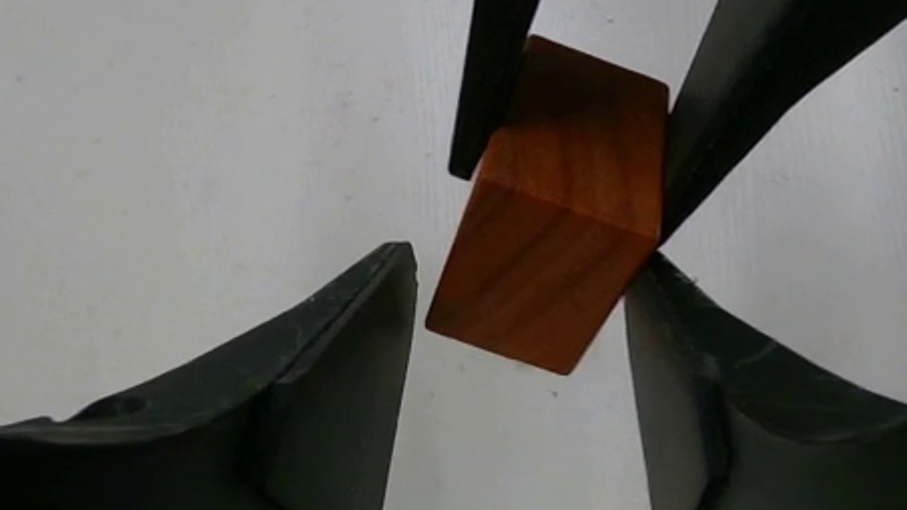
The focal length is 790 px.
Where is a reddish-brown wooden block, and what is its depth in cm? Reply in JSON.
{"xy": [562, 217], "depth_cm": 12.3}
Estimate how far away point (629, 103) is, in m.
0.139
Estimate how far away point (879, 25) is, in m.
0.101
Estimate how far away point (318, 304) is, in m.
0.111
